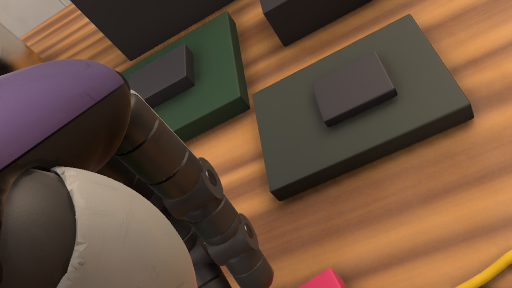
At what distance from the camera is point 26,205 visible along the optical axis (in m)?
0.115

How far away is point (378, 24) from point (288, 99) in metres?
0.117

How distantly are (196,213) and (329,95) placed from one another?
16.7cm

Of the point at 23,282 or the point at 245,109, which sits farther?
the point at 245,109

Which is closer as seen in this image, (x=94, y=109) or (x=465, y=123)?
(x=94, y=109)

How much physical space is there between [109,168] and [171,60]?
0.931 feet

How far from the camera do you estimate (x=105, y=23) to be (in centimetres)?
59.7

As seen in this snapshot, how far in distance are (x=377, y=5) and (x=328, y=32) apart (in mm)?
54

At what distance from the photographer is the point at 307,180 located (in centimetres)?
35.4

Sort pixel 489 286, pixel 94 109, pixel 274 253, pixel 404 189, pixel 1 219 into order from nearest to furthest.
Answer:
pixel 1 219 → pixel 94 109 → pixel 489 286 → pixel 404 189 → pixel 274 253

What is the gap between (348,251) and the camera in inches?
12.46

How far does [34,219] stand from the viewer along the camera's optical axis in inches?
4.51

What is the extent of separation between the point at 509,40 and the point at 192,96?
294mm

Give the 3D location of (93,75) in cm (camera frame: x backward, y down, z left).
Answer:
(-18.0, -2.7, 6.4)

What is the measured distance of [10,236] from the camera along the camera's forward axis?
111mm

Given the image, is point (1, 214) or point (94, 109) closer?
point (1, 214)

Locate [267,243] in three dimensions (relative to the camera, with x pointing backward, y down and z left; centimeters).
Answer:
(-35.4, 7.8, -0.9)

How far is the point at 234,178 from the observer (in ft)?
1.352

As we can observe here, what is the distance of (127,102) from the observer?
0.639 ft

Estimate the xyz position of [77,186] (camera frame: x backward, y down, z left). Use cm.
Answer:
(-12.7, 1.2, 5.0)

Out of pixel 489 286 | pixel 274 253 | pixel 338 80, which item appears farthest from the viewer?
pixel 338 80

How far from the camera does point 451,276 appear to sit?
27.4cm

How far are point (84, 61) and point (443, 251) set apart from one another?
0.235 meters
